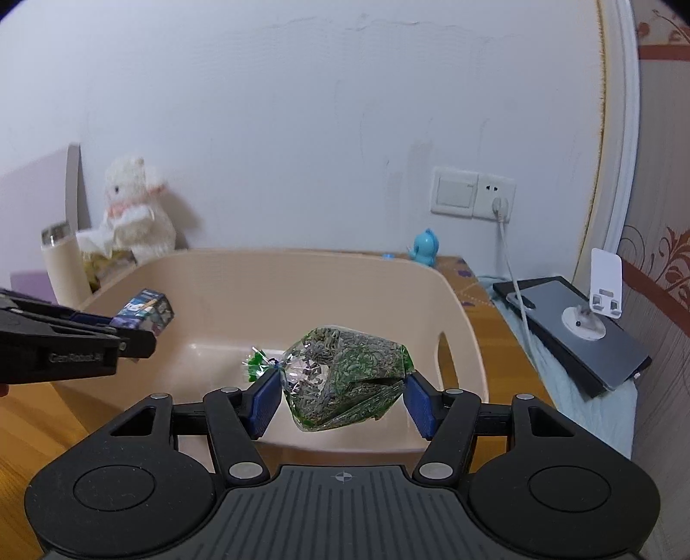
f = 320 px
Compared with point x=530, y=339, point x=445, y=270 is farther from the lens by 0.09 m.
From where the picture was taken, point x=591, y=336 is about 0.44 m away.
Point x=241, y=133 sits 0.51 m from the camera.
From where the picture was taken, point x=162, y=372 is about 0.30 m away.
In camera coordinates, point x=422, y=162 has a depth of 0.54 m.
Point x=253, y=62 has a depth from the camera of 0.44 m.
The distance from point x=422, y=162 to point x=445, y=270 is 0.20 m.
